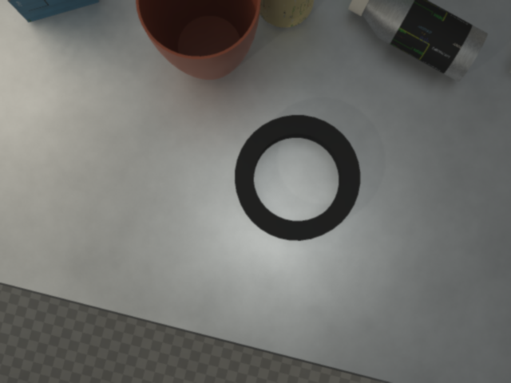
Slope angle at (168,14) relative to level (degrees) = 81
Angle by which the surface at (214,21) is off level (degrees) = 1
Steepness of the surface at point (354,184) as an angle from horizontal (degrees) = 0
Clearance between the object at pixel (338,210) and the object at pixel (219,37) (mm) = 53
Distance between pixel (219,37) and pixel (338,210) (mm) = 190
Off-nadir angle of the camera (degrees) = 5
